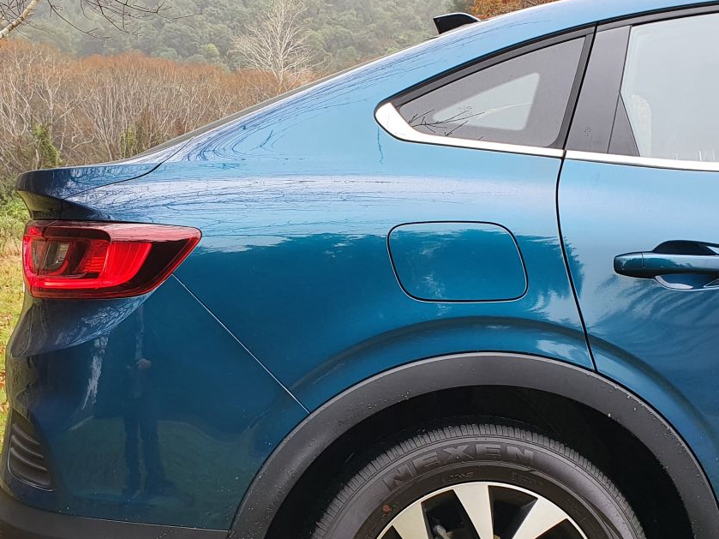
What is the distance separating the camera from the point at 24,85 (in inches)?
1444

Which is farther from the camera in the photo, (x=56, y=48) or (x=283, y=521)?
(x=56, y=48)

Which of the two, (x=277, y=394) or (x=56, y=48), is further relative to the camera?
(x=56, y=48)

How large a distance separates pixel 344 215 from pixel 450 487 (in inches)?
24.5

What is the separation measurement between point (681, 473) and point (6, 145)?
36412 mm

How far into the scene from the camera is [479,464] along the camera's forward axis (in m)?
1.76

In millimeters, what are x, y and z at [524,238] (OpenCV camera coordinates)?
(348, -64, 1758)

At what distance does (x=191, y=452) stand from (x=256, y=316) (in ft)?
1.03

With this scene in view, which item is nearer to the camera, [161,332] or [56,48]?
[161,332]

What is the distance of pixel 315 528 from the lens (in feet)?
5.73

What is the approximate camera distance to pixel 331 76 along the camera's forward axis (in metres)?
2.09

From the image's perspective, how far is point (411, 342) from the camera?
1.72 metres

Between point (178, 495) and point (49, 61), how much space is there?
40898mm

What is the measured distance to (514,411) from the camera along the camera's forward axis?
1848 mm

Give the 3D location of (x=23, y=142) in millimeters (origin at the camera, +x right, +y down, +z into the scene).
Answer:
(-13386, -5025, 33289)

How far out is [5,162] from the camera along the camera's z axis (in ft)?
109

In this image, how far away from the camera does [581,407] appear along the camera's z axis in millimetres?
1848

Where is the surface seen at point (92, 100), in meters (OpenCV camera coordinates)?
(-12.32, -7.74, 38.54)

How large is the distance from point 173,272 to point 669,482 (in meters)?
1.17

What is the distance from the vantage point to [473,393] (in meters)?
1.84

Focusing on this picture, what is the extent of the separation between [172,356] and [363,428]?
45 cm
